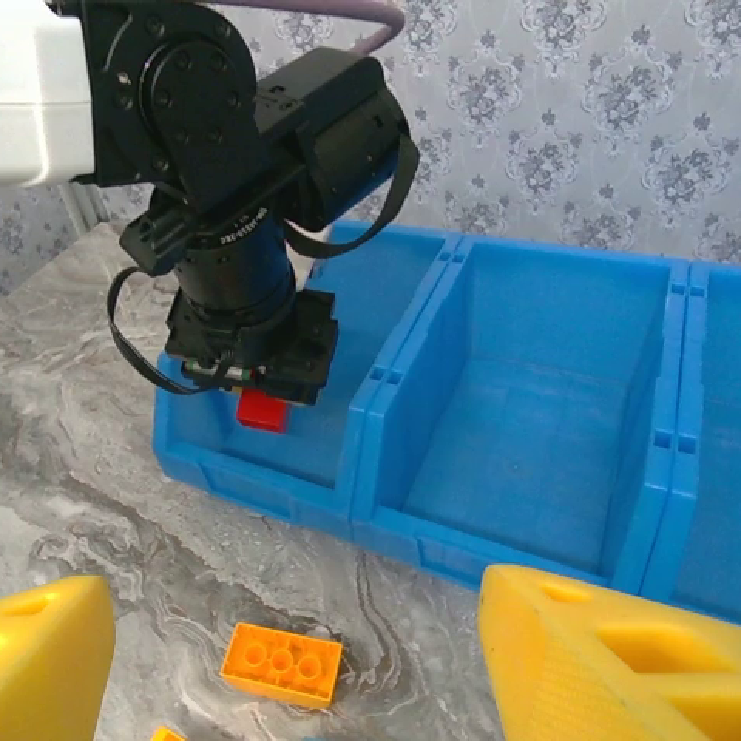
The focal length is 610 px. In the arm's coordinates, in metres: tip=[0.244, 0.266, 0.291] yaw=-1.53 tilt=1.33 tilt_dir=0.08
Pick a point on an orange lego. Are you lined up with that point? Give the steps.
Orange lego: pixel (287, 667)
Where the gripper would land, going straight down: below the image
Error right in the image ≈ -0.044 m
Error up in the image ≈ 0.105 m
Image right, in the arm's axes = (cos(yaw), sin(yaw)) = (cos(-1.53), sin(-1.53)) = (0.041, -0.999)
Image up, in the arm's axes = (-sin(yaw), cos(yaw)) = (0.999, 0.041)
Move = error right × image right + error up × image up = -0.044 × (0.041, -0.999) + 0.105 × (0.999, 0.041) = (0.103, 0.048) m
New position = tip + move = (0.244, 0.266) + (0.103, 0.048) = (0.347, 0.314) m
Distance to move = √(0.103² + 0.048²) = 0.114 m
Lined up (within 0.02 m)? 0.114 ≥ 0.02, so no
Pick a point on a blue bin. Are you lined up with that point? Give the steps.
Blue bin: pixel (521, 425)
Where the gripper would land, going straight down: below the image
Error right in the image ≈ 0.136 m
Error up in the image ≈ 0.277 m
Image right, in the arm's axes = (cos(yaw), sin(yaw)) = (cos(-1.53), sin(-1.53)) = (0.041, -0.999)
Image up, in the arm's axes = (-sin(yaw), cos(yaw)) = (0.999, 0.041)
Move = error right × image right + error up × image up = 0.136 × (0.041, -0.999) + 0.277 × (0.999, 0.041) = (0.282, -0.125) m
New position = tip + move = (0.244, 0.266) + (0.282, -0.125) = (0.526, 0.141) m
Distance to move = √(0.282² + (-0.125)²) = 0.308 m
Lined up (within 0.02 m)? 0.308 ≥ 0.02, so no
